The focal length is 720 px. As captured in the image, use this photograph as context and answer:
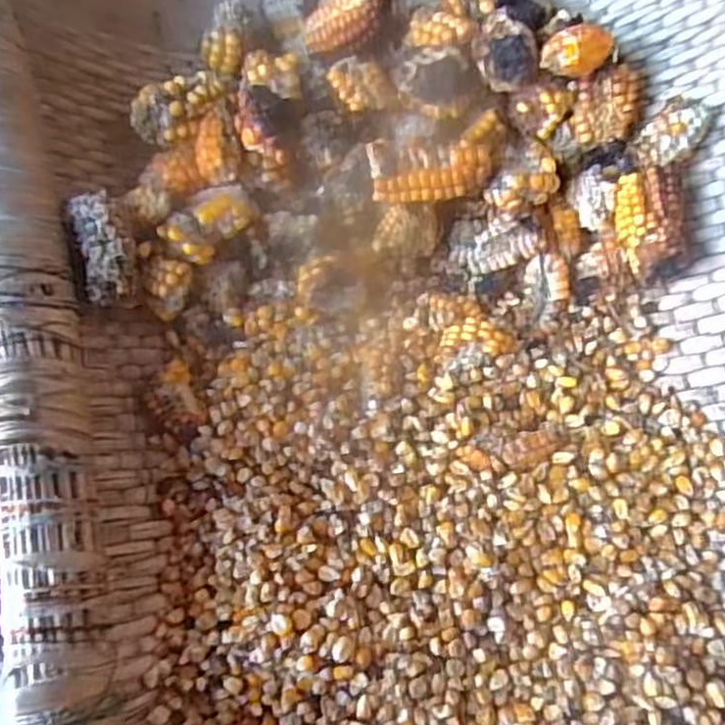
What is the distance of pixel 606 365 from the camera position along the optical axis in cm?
37.3

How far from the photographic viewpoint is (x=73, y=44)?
38.3cm

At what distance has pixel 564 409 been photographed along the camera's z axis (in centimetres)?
36.0

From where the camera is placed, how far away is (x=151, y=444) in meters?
0.360

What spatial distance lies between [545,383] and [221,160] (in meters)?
0.196

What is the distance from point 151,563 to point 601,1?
380 millimetres

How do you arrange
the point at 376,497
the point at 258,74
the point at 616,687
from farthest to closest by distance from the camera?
the point at 258,74
the point at 376,497
the point at 616,687

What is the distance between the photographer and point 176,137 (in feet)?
1.233

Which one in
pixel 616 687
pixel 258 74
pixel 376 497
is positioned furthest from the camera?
pixel 258 74

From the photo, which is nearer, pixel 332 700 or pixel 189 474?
pixel 332 700

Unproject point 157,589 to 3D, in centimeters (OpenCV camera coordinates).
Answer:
(-9.6, 10.7, 34.0)

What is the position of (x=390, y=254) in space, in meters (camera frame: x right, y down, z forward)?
(0.015, -0.057, 0.387)

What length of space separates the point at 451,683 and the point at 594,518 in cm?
9.9

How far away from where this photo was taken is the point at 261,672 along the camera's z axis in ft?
1.034

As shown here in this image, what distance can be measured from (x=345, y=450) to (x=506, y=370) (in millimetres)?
91

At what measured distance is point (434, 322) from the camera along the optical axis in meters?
0.373

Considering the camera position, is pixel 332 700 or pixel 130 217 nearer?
pixel 332 700

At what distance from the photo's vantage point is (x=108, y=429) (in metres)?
0.349

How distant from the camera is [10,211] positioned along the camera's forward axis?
1.088 ft

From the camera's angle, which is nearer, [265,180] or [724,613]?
[724,613]

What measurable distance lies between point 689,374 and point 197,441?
0.824ft

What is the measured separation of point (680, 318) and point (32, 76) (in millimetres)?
342

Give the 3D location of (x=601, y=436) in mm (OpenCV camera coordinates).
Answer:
(117, 36, 350)
